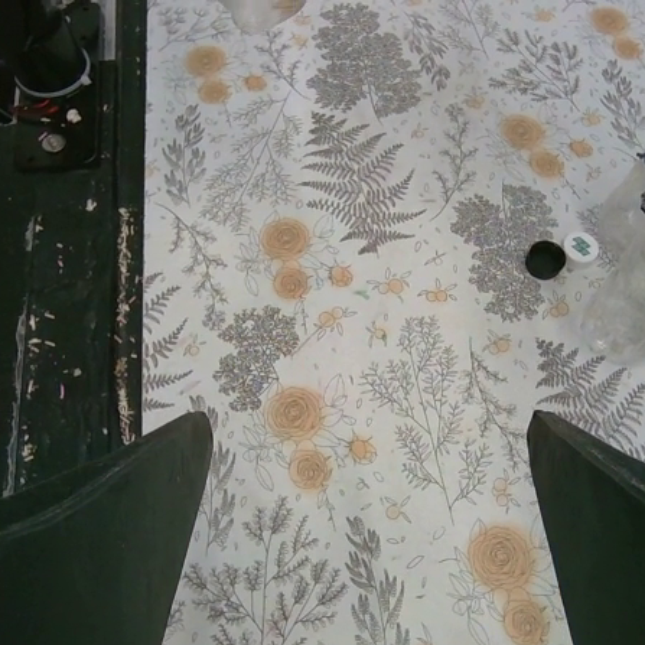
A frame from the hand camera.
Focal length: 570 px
Query: Would a 8.1 in advance along the gripper axis move the fingertips beyond the level of the black cap @ [544, 260]?
A. Yes
B. No
Result: B.
Query: Judging by the picture, is the white cap @ [580, 246] right of the gripper or left of it?
A. right
B. left
Result: A.
Query: hey, quick one: which side does the black cap @ [544, 260] need to scoot toward to be centred horizontally in the picture?
A. left
B. right
Result: A.
Query: Is 14 in forward too short, in the sense that the gripper's fingertips would stop short of the white cap @ [580, 246]?
A. Yes
B. No
Result: B.
